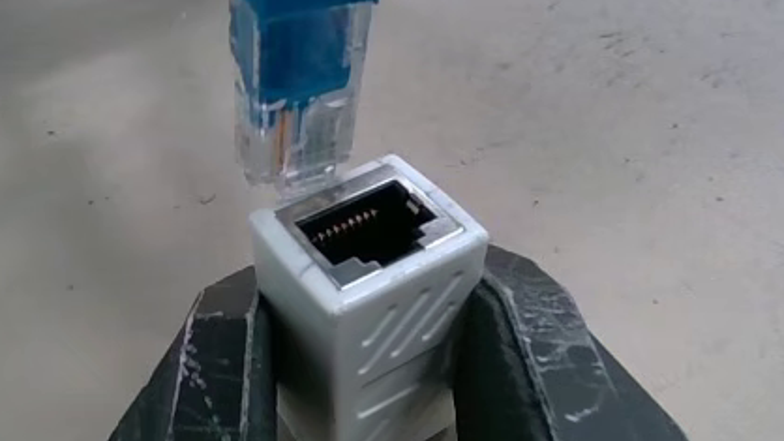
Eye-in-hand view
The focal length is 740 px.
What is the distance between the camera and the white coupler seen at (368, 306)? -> Roughly 71 millimetres.
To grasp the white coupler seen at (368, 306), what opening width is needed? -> Something like 24 millimetres.
